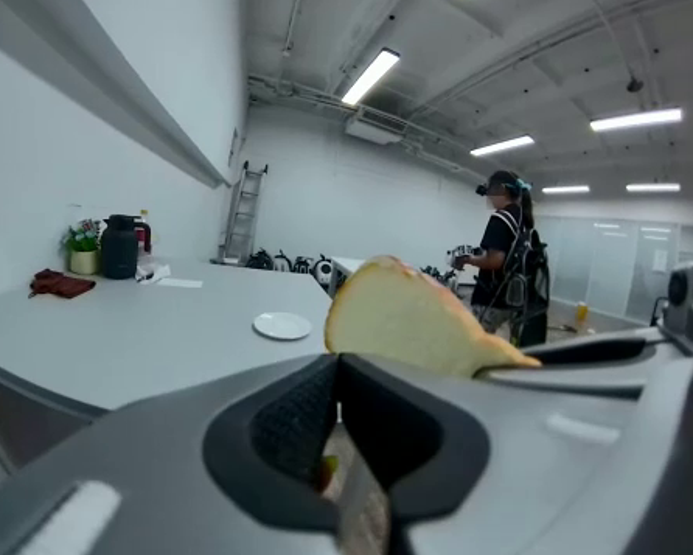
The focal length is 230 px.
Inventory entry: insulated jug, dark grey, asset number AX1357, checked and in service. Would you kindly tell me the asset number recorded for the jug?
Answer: Asset number AX1357
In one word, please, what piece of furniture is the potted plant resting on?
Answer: Table
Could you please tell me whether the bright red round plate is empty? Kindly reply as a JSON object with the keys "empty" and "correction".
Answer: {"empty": true, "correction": "The round plate is white, not bright red."}
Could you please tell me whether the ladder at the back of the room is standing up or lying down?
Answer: The ladder is standing up.
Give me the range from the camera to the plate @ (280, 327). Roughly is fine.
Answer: ~0.6 m.
